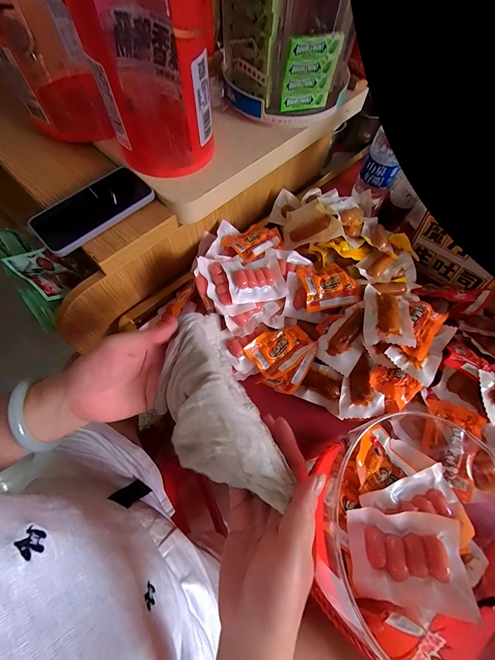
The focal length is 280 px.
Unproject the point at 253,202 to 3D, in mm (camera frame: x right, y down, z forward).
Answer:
(10, -228, 497)

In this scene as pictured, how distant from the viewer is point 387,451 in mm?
301

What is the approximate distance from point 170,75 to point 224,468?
1.731ft

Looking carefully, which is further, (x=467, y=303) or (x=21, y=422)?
(x=467, y=303)

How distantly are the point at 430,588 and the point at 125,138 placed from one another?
0.551m

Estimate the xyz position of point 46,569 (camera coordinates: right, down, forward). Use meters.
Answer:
(-0.138, 0.164, 0.191)

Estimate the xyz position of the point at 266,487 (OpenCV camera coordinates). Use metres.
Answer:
(0.015, 0.129, 0.229)

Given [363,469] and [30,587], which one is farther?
[363,469]

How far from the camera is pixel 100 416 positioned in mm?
269

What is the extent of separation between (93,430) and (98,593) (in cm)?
33.6

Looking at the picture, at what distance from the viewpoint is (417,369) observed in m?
0.343

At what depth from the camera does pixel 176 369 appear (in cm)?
26.9

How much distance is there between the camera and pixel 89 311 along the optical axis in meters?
0.380

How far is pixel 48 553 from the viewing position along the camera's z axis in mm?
198

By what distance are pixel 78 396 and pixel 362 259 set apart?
0.429m

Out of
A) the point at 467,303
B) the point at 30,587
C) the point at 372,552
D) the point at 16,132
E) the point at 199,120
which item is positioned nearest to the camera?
the point at 30,587

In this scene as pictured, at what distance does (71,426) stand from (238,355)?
0.681 feet

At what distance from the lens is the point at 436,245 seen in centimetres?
46.8

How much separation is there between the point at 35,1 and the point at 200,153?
13.49 inches

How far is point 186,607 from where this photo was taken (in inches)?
12.16

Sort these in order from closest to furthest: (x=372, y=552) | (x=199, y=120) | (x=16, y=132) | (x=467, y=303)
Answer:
(x=372, y=552), (x=199, y=120), (x=467, y=303), (x=16, y=132)

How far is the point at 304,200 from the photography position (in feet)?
1.689

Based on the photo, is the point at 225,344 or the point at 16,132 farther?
the point at 16,132
